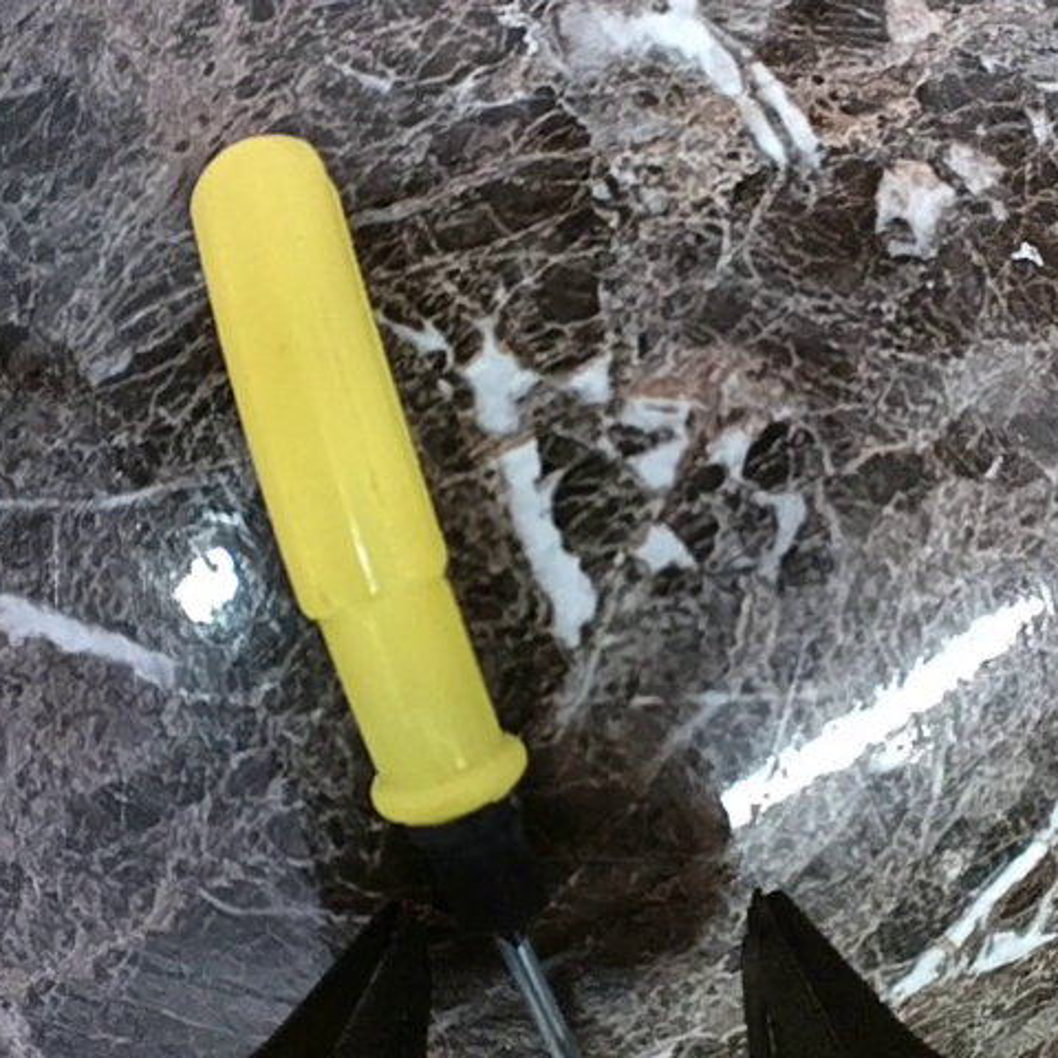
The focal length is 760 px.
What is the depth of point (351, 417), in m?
0.08
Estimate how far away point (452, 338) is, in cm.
9.2
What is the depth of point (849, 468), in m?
0.10
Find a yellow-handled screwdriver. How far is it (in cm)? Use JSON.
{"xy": [311, 380], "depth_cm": 7.5}
